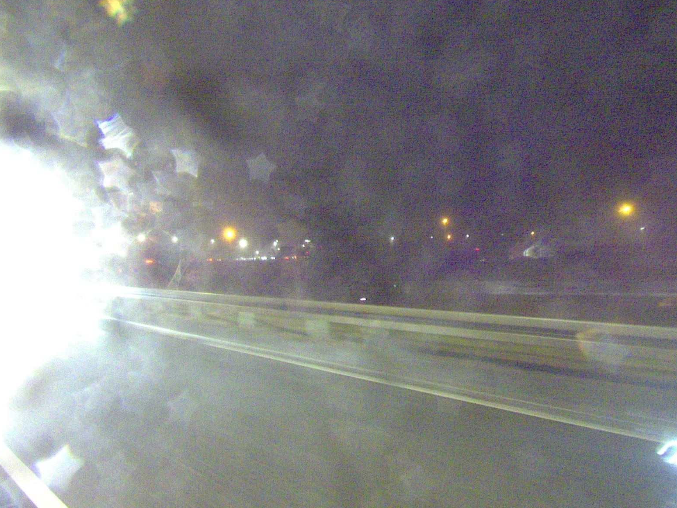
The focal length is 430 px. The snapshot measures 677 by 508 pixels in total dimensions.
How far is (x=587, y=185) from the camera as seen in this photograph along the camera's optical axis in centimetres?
1004

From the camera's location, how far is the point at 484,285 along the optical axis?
9.91m

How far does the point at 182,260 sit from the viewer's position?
19889mm

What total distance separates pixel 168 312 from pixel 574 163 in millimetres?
11852

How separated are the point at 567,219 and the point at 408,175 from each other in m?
4.95

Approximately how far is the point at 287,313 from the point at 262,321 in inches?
97.4

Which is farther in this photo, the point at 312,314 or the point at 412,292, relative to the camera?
the point at 412,292

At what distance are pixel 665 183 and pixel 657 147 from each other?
87 centimetres

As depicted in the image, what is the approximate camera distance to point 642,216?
35.2ft

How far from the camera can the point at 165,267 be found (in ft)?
64.0

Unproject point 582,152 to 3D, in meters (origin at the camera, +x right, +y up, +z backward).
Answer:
(5.89, 2.41, -10.85)

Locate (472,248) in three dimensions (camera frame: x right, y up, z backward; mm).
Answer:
(3399, 143, -11260)

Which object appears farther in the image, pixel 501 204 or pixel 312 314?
pixel 501 204

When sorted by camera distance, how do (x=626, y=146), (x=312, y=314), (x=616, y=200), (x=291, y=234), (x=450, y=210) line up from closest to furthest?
(x=312, y=314)
(x=626, y=146)
(x=616, y=200)
(x=450, y=210)
(x=291, y=234)

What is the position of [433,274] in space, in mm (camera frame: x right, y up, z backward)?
(2307, -496, -10780)

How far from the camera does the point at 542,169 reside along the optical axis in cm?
1233

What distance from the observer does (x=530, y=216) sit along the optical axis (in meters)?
11.0

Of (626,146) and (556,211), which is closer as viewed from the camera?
(626,146)

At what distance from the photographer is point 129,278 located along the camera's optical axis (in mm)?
22763

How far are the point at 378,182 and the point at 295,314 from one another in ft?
27.9

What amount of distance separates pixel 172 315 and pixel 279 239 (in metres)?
10.1

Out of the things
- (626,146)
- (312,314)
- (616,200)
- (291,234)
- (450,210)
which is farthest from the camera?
(291,234)

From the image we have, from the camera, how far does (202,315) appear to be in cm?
1047
